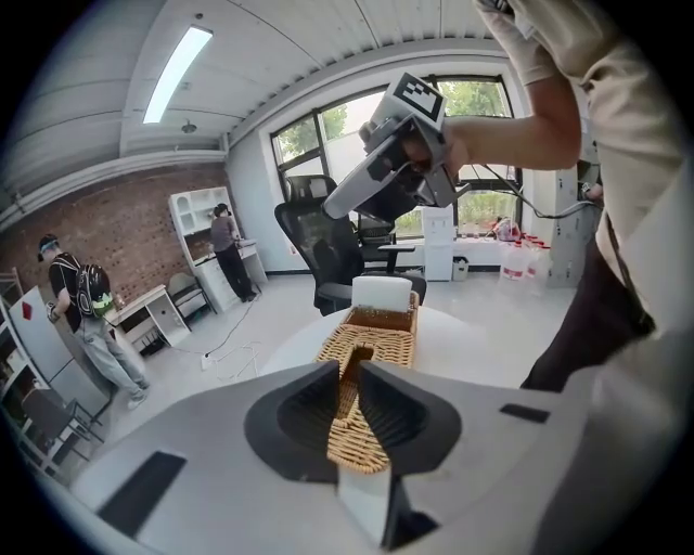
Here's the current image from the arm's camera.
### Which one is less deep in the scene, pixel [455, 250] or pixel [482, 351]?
pixel [482, 351]

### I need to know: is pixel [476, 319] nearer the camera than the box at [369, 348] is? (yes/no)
no

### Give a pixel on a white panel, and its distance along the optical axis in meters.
[383, 292], 0.3 metres

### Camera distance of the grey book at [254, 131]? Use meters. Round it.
not in this picture

